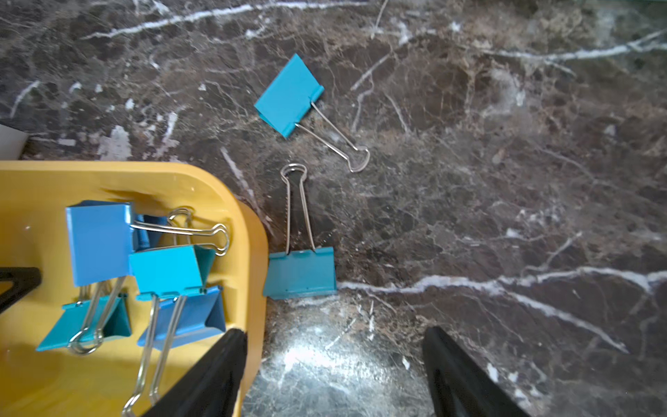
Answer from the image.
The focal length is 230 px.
[request] Which side, right or left, should the arm veer to avoid clipping the blue clip at [202, 316]?
[reply] Right
[request] Sweeping left in the camera image, does the gripper travel toward or away from the blue clip at [202, 316]?
[reply] Toward
